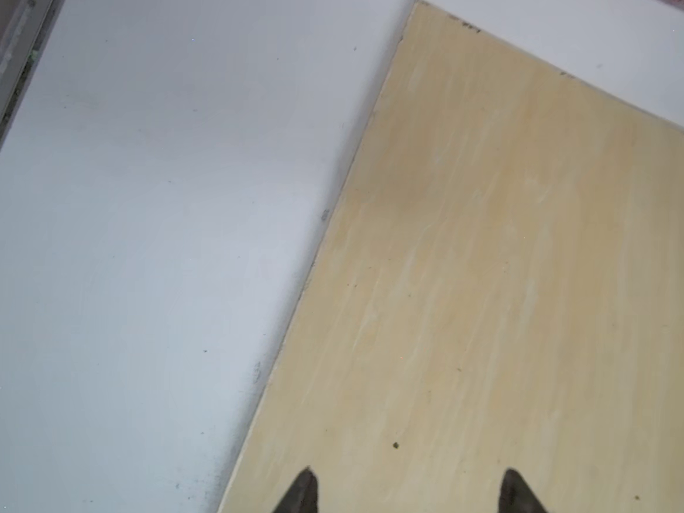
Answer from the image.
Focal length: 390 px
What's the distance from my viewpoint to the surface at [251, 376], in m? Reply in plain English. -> The camera is separated from the surface at [251, 376] by 0.265 meters.
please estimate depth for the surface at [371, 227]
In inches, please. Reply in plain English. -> The surface at [371, 227] is at a depth of 10.8 inches.
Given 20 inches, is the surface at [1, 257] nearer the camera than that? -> Yes
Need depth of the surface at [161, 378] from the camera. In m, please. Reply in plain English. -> From the viewpoint of this photo, the surface at [161, 378] is 0.264 meters away.
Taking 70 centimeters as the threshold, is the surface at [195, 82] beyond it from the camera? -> No
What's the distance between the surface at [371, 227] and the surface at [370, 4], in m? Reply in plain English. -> The vector from the surface at [371, 227] to the surface at [370, 4] has a length of 0.166 meters.
